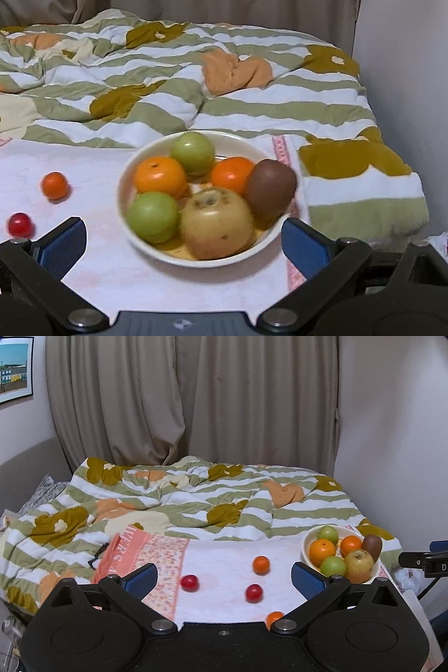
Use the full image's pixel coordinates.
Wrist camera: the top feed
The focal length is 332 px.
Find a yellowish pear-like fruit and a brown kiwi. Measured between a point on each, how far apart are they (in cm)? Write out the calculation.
Yellowish pear-like fruit: pixel (217, 223), depth: about 30.0 cm
Brown kiwi: pixel (270, 188), depth: about 32.5 cm
Gap in the image plane: about 6.4 cm
Depth gap = 32.5 - 30.0 = 2.5 cm
Distance = sqrt(gap in the image plane^2 + depth gap^2) = sqrt(6.4^2 + 2.5^2) = 6.9 cm
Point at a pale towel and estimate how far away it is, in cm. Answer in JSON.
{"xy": [88, 163], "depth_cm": 45.7}
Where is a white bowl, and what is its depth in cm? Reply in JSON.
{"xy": [143, 245], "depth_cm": 31.4}
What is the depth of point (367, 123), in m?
0.74
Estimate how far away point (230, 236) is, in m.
0.30
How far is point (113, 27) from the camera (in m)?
1.26
